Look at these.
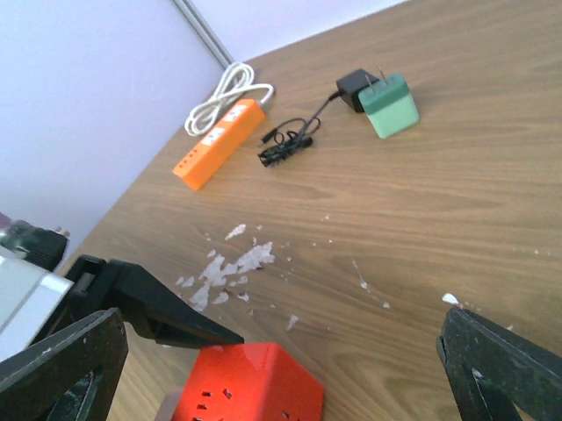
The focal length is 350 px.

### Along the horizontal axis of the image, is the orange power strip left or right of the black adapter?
Left

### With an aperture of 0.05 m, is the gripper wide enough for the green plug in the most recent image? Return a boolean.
True

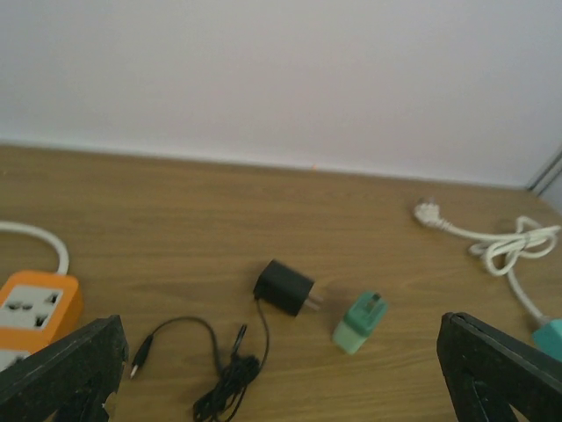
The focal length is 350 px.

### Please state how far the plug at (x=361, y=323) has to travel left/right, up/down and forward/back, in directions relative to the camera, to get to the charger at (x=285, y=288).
Left 0.064 m, up 0.025 m, forward 0.026 m

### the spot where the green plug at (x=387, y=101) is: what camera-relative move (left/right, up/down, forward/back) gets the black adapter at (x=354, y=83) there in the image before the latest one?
Right 0.014 m, down 0.044 m, back 0.072 m

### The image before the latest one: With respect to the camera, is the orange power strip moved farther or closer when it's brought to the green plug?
Closer

